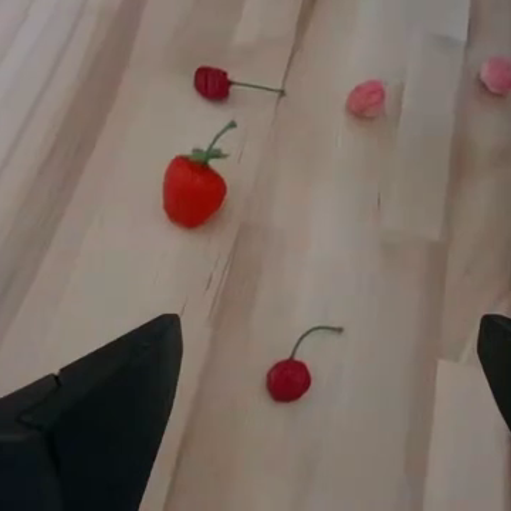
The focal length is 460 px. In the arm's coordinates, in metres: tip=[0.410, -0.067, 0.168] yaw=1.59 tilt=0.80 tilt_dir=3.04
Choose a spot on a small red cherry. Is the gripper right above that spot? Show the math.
Small red cherry: at (288, 374)
Where the gripper would land: (269, 420)
Error right in the picture ≈ 0.009 m
Error up in the picture ≈ 0.024 m
Picture right, in the arm's axes = (cos(yaw), sin(yaw)) = (cos(1.59), sin(1.59)) = (-0.019, 1.000)
Picture up, in the arm's axes = (-sin(yaw), cos(yaw)) = (-1.000, -0.019)
Move = error right × picture right + error up × picture up = 0.009 × (-0.019, 1.000) + 0.024 × (-1.000, -0.019) = (-0.024, 0.009) m
New position = tip + move = (0.410, -0.067) + (-0.024, 0.009) = (0.386, -0.058) m
Distance to move = √((-0.024)² + 0.009²) = 0.026 m
Lined up (within 0.02 m)? 0.026 ≥ 0.02, so no
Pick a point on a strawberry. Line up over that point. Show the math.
Strawberry: at (193, 182)
Where the gripper would land: (269, 420)
Error right in the picture ≈ -0.052 m
Error up in the picture ≈ 0.131 m
Picture right, in the arm's axes = (cos(yaw), sin(yaw)) = (cos(1.59), sin(1.59)) = (-0.019, 1.000)
Picture up, in the arm's axes = (-sin(yaw), cos(yaw)) = (-1.000, -0.019)
Move = error right × picture right + error up × picture up = -0.052 × (-0.019, 1.000) + 0.131 × (-1.000, -0.019) = (-0.130, -0.054) m
New position = tip + move = (0.410, -0.067) + (-0.130, -0.054) = (0.280, -0.121) m
Distance to move = √((-0.130)² + (-0.054)²) = 0.141 m
Already lined up (within 0.02 m)? 0.141 ≥ 0.02, so no
